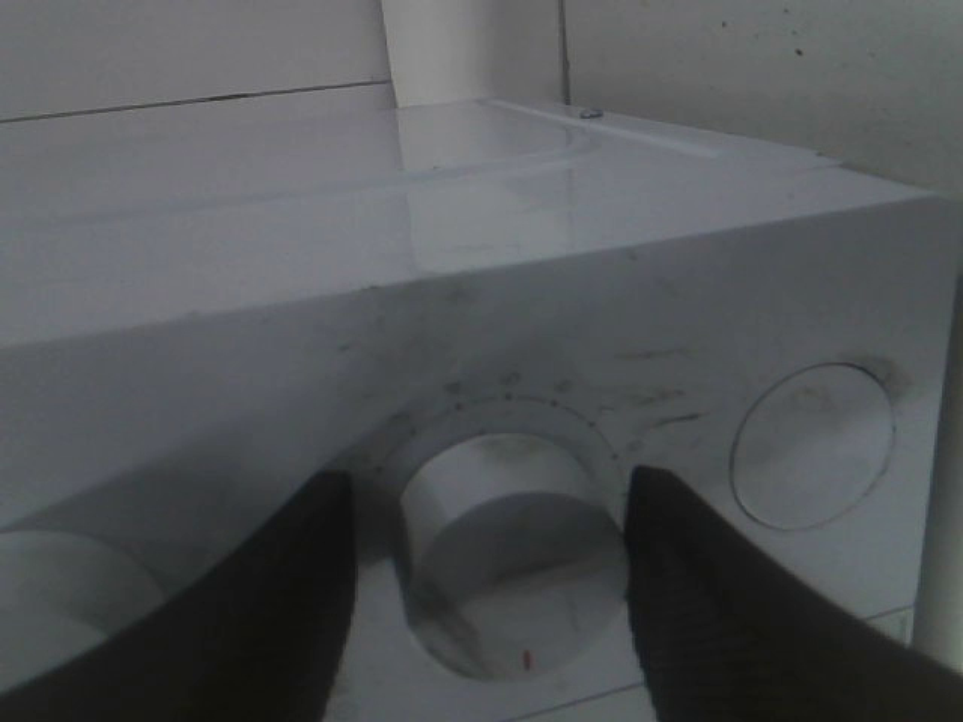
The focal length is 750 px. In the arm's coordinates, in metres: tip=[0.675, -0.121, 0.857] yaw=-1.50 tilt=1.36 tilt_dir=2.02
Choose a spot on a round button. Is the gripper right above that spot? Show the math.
Round button: at (814, 442)
Going straight down, the gripper lands at: (482, 526)
Offset right in the picture ~ -0.010 m (measured parallel to the ground, though from here the point appears right of the landing spot)
Offset up in the picture ~ -0.008 m (measured parallel to the ground, though from here the point appears above the landing spot)
Picture right, in the arm's axes = (cos(yaw), sin(yaw)) = (cos(-1.50), sin(-1.50)) = (0.071, -0.997)
Picture up, in the arm's axes = (-sin(yaw), cos(yaw)) = (0.997, 0.071)
Move = offset right * picture right + offset up * picture up = -0.010 * (0.071, -0.997) + (-0.008) * (0.997, 0.071) = (-0.009, 0.009) m
Goal = tip + move = (0.675, -0.121) + (-0.009, 0.009) = (0.666, -0.112) m
Length of the move = sqrt((-0.009)**2 + 0.009**2) = 0.013 m
Lined up (within 0.02 m)? 0.013 < 0.02, so yes
